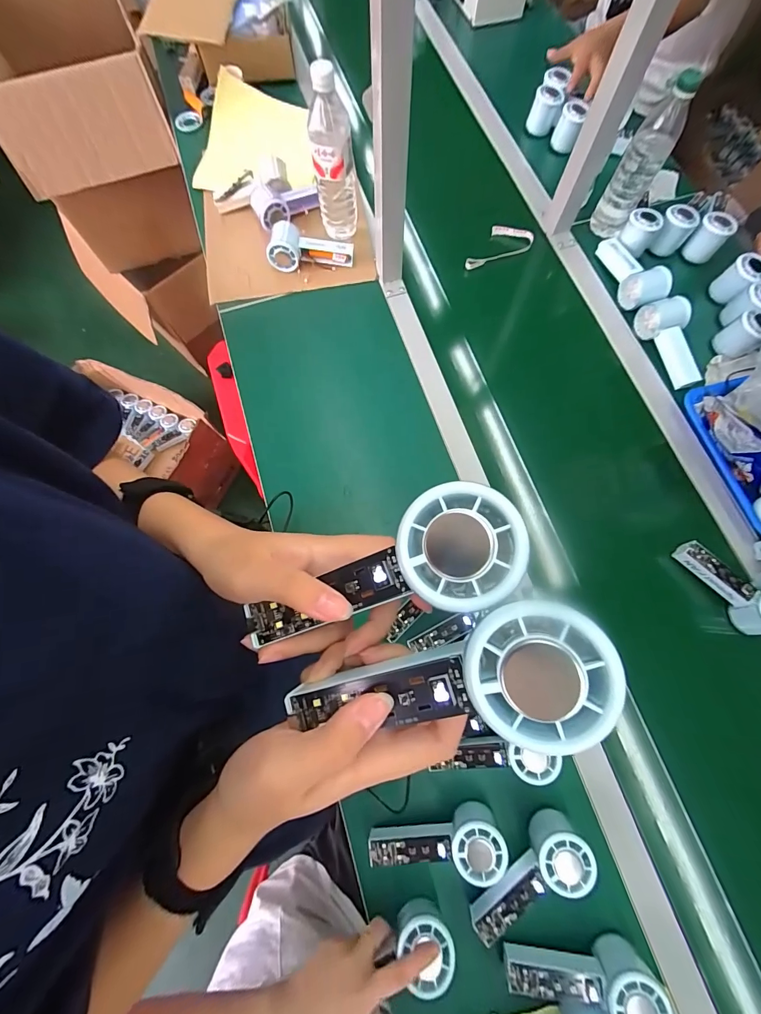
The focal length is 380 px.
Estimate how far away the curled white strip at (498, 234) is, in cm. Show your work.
Endpoints: (464, 262), (534, 238)
Physical span ≈ 13.8 cm
Span in the image = sqrt((534 - 464)^2 + (262 - 238)^2) = 74 px
Distance from the camera = focal length * physical span / span in the image = 380 * 13.8 / 74 = 70.9 cm
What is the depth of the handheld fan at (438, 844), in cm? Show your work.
Endpoints: (370, 864), (498, 829)
Physical span ≈ 15.1 cm
Span in the image = sqrt((498 - 370)^2 + (864 - 829)^2) = 133 px
Distance from the camera = focal length * physical span / span in the image = 380 * 15.1 / 133 = 43.1 cm
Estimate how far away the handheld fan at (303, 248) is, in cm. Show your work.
Endpoints: (269, 239), (351, 267)
Physical span ≈ 15.8 cm
Span in the image = sqrt((351 - 269)^2 + (267 - 239)^2) = 87 px
Distance from the camera = focal length * physical span / span in the image = 380 * 15.8 / 87 = 69.0 cm
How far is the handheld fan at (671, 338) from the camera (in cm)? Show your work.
Endpoints: (662, 299), (676, 391)
Physical span ≈ 15.5 cm
Span in the image = sqrt((676 - 662)^2 + (391 - 299)^2) = 93 px
Distance from the camera = focal length * physical span / span in the image = 380 * 15.5 / 93 = 63.3 cm
